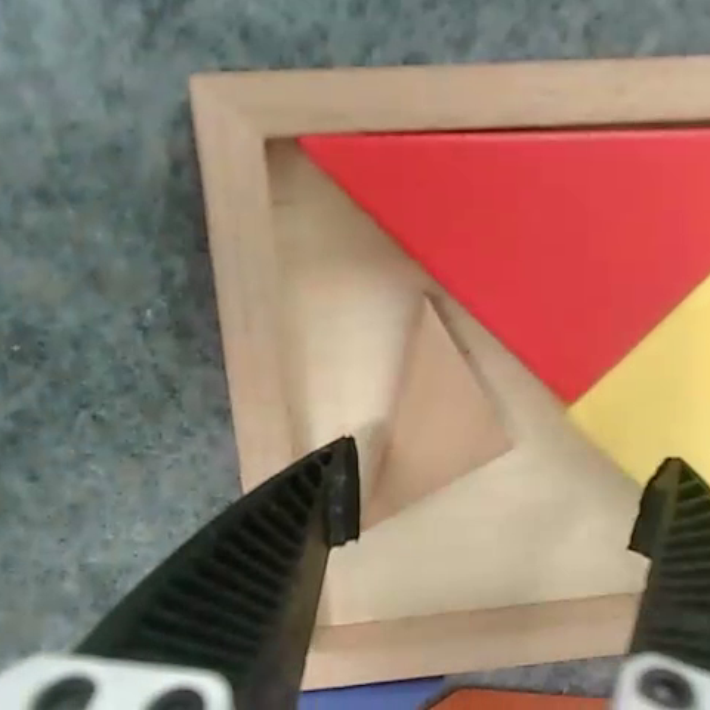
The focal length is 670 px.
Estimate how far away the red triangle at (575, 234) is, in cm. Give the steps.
Actual size ≈ 4.7 cm
Edges: (574, 131), (579, 393)
Apparent size = √((579 - 574)² + (393 - 131)²) = 262 px
Distance = focal length · actual size / apparent size = 670 · 4.7 / 262 = 12.0 cm
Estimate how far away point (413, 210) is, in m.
0.11
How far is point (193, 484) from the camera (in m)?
0.13
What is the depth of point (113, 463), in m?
0.13
